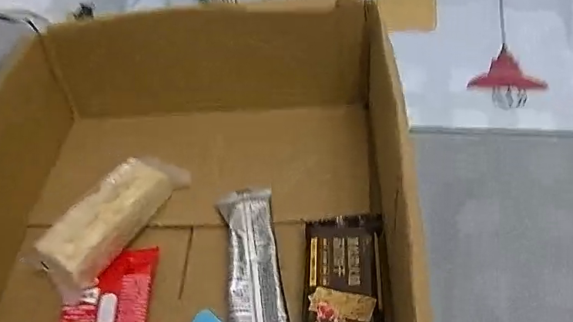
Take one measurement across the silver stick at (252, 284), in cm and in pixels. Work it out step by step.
True span ≈ 3.3 cm
Endpoints: (227, 288), (281, 280)
Span in the image = sqrt((281 - 227)^2 + (288 - 280)^2) = 55 px
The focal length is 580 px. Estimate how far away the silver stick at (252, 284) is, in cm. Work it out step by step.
Depth = focal length * true span / span in the image = 580 * 3.3 / 55 = 34.8 cm
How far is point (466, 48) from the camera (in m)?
0.535
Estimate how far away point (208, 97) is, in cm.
48.1
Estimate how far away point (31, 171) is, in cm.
42.7
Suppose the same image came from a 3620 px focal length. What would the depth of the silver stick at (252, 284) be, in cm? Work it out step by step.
Depth = focal length * true span / span in the image = 3620 * 3.3 / 55 = 217.2 cm
